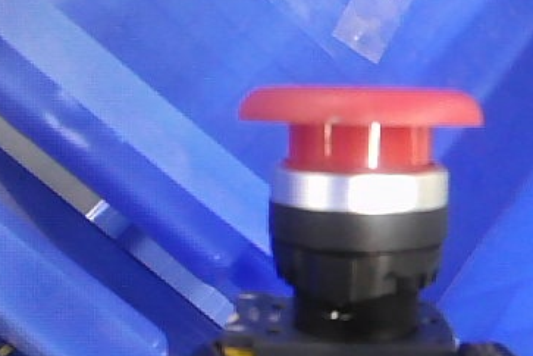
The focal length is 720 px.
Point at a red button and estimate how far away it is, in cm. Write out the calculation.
Location: (347, 130)
Opposite edges: (361, 87), (361, 169)
Apparent span = 169 − 87 = 82 px
Real span ≈ 1.2 cm
Distance from the camera = focal length × real span / apparent span = 720 × 1.2 / 82 = 10.5 cm
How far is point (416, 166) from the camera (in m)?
0.11
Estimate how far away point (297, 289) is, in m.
0.11
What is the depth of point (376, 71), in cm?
39.6
